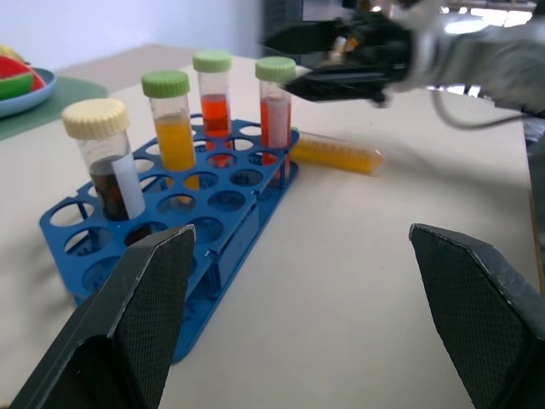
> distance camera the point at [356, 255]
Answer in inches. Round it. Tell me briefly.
Roughly 11 in from the viewpoint.
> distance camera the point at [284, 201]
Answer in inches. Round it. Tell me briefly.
Roughly 13 in from the viewpoint.
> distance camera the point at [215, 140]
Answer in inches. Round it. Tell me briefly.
Roughly 12 in from the viewpoint.
